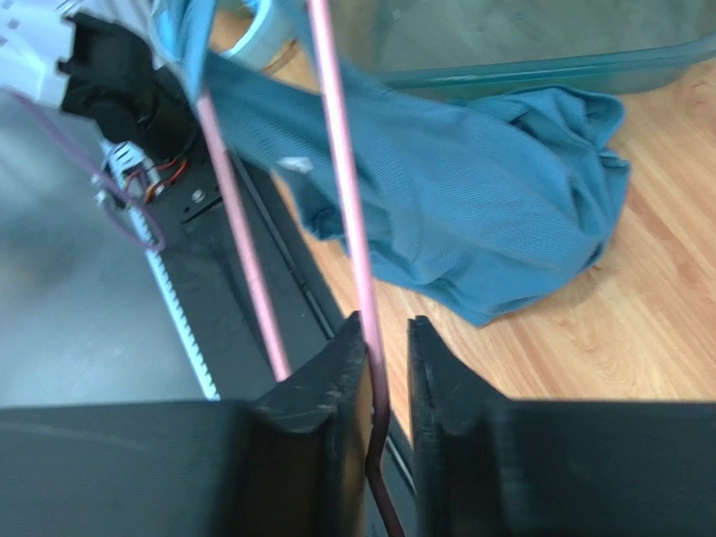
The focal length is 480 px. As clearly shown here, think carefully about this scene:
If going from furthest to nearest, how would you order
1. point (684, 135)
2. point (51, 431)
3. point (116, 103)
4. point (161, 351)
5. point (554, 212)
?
1. point (161, 351)
2. point (116, 103)
3. point (684, 135)
4. point (554, 212)
5. point (51, 431)

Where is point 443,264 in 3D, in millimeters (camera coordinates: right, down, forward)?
(66, -3, 365)

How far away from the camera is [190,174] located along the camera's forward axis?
0.529 meters

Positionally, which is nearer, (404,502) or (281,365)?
(404,502)

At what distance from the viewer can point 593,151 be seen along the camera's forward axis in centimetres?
37.8

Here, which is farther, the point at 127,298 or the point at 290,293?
the point at 127,298

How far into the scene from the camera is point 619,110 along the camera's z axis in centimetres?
37.6

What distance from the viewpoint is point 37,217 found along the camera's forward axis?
598 mm

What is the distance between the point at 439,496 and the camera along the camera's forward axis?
0.059m

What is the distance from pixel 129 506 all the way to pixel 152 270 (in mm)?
531

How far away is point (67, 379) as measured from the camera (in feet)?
1.716

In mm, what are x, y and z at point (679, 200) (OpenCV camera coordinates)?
(265, -56, 374)

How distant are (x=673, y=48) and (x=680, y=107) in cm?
9.0

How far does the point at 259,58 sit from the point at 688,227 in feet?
1.473

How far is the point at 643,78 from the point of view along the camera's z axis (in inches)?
14.36

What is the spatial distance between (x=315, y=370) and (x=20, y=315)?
1.964 ft

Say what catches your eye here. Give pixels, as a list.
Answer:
- wire (344,190)

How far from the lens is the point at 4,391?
54.7 cm
